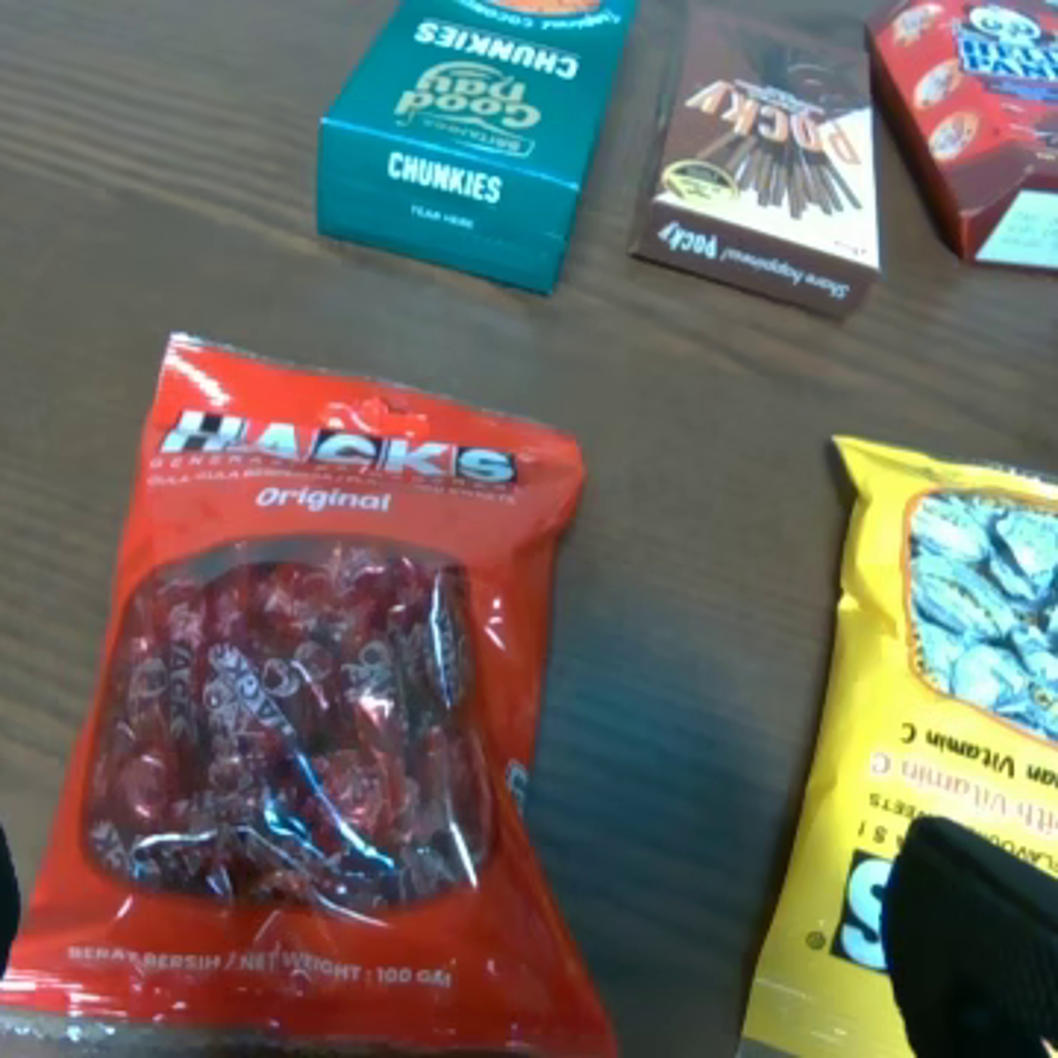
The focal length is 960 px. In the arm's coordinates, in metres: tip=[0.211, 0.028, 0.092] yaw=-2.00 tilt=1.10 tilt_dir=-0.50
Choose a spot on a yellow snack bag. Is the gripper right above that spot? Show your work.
Yellow snack bag: at (1027, 718)
Going straight down, the gripper lands at: (370, 1007)
Offset right in the image ≈ 0.141 m
Offset up in the image ≈ 0.062 m
Image right, in the arm's axes = (cos(yaw), sin(yaw)) = (cos(-2.00), sin(-2.00)) = (-0.416, -0.909)
Image up, in the arm's axes = (-sin(yaw), cos(yaw)) = (0.909, -0.416)
Move = offset right × image right + offset up × image up = 0.141 × (-0.416, -0.909) + 0.062 × (0.909, -0.416) = (-0.002, -0.154) m
Target = tip + move = (0.211, 0.028) + (-0.002, -0.154) = (0.209, -0.126) m
Length of the move = √((-0.002)² + (-0.154)²) = 0.154 m
Lined up (within 0.02 m)? 0.154 ≥ 0.02, so no
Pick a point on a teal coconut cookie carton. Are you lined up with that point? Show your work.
Teal coconut cookie carton: at (456, 133)
Going straight down, the gripper lands at: (370, 1007)
Offset right in the image ≈ 0.012 m
Offset up in the image ≈ 0.229 m
Image right, in the arm's axes = (cos(yaw), sin(yaw)) = (cos(-2.00), sin(-2.00)) = (-0.416, -0.909)
Image up, in the arm's axes = (-sin(yaw), cos(yaw)) = (0.909, -0.416)
Move = offset right × image right + offset up × image up = 0.012 × (-0.416, -0.909) + 0.229 × (0.909, -0.416) = (0.203, -0.106) m
Target = tip + move = (0.211, 0.028) + (0.203, -0.106) = (0.414, -0.078) m
Length of the move = √(0.203² + (-0.106)²) = 0.229 m
Lined up (within 0.02 m)? 0.229 ≥ 0.02, so no
